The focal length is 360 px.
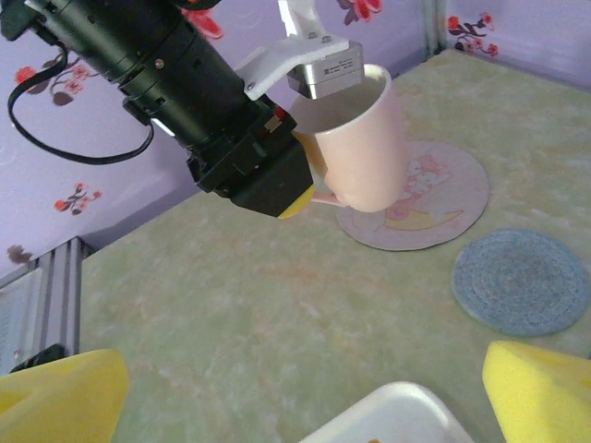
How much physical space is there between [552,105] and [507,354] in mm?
486

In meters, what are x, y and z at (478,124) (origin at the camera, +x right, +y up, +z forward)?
(0.237, 0.129, 0.468)

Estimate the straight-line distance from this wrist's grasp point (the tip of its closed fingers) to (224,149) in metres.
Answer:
0.149

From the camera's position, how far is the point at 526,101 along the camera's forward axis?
1.533ft

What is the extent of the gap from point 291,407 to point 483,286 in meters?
0.202

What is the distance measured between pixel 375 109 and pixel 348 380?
0.737 ft

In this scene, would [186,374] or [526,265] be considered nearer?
[526,265]

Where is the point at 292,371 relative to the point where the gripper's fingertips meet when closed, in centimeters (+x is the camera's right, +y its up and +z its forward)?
(-0.7, -10.2, 24.0)

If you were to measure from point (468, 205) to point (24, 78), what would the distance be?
569 millimetres

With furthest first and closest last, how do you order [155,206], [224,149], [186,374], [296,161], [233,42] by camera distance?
[155,206] > [233,42] > [186,374] > [296,161] > [224,149]

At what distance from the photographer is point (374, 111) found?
0.235 meters

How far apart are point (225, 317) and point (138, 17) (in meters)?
0.306

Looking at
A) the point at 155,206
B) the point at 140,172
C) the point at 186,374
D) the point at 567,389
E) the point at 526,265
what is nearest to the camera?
the point at 567,389

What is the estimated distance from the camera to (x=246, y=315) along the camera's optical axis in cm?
39.1

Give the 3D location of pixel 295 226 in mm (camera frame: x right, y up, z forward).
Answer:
(-3, -6, 454)

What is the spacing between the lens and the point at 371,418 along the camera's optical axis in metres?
0.281

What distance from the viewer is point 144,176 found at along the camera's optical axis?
0.602 m

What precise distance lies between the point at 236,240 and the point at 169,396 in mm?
197

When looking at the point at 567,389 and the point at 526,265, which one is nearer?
the point at 567,389

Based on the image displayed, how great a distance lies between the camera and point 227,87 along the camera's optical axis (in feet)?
0.674

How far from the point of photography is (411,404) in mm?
278

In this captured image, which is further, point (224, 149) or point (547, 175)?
point (547, 175)

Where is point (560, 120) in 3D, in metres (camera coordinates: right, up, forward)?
(0.315, 0.122, 0.426)

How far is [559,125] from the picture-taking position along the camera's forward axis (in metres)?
0.421

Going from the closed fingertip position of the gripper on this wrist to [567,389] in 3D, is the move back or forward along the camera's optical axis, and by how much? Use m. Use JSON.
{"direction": "back", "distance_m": 0.027}

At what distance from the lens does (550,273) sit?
1.015ft

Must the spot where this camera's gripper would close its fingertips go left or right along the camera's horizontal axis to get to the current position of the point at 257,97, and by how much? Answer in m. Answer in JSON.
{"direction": "left", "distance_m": 0.026}
